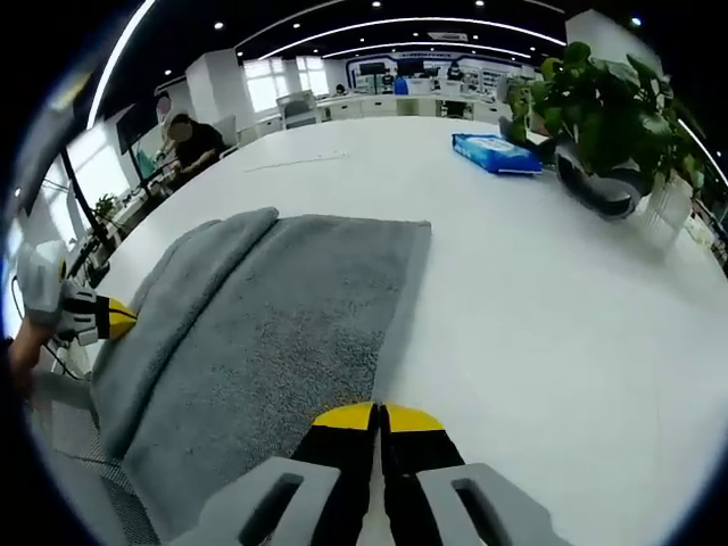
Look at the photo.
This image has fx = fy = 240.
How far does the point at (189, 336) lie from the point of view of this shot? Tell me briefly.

Its depth is about 17 cm.

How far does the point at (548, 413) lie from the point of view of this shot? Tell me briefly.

Its depth is about 10 cm.

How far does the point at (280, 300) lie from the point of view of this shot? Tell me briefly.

Its depth is about 19 cm.

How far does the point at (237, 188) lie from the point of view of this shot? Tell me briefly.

Its depth is about 42 cm.

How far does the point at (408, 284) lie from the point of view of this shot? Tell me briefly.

Its depth is about 18 cm.

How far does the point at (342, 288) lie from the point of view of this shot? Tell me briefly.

Its depth is about 19 cm.

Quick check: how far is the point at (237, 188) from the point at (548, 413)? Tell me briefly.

Around 59 cm.

